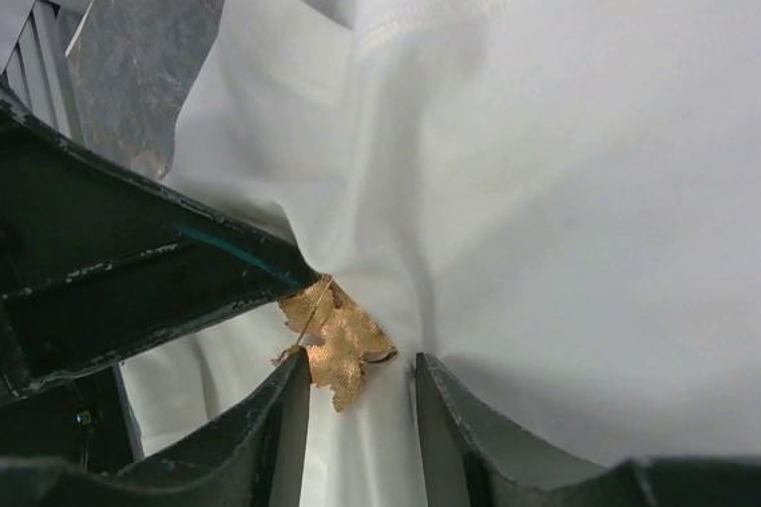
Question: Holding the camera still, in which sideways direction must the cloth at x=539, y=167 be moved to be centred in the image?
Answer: Left

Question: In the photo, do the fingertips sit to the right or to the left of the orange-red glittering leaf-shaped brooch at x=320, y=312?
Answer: Right

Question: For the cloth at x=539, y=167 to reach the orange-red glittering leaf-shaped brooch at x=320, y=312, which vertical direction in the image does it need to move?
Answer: Down

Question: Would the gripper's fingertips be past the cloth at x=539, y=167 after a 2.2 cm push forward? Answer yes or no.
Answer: No

